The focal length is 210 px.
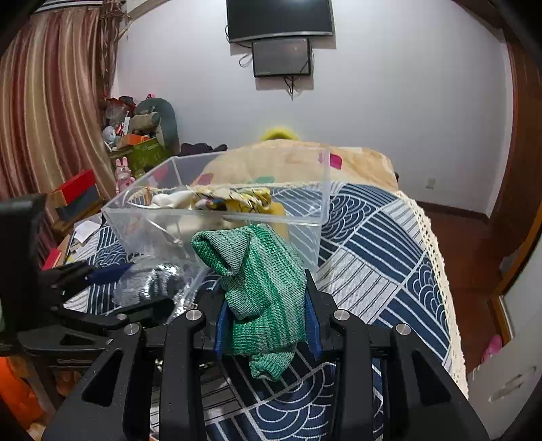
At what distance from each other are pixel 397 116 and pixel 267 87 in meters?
0.965

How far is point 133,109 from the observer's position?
1453mm

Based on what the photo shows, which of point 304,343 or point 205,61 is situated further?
point 205,61

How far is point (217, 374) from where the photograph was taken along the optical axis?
11.6 centimetres

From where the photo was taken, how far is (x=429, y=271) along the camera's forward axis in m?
0.151

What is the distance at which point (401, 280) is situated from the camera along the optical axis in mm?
145

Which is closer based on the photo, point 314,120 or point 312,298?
point 312,298

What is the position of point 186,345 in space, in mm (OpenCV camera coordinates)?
(-27, 41, 59)

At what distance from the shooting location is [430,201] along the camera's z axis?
139.1cm

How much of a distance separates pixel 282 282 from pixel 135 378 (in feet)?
0.252

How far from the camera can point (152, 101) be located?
4.585 ft

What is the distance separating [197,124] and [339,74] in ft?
3.849

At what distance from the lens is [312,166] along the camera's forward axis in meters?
0.637

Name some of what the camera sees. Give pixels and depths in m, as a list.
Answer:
- green knit (264, 282): 0.097 m

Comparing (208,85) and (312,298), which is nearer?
(312,298)

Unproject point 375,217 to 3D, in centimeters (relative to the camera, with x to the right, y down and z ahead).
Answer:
(12.0, -0.9, 20.5)

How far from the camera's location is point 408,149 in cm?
123.1

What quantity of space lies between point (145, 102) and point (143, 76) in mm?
314
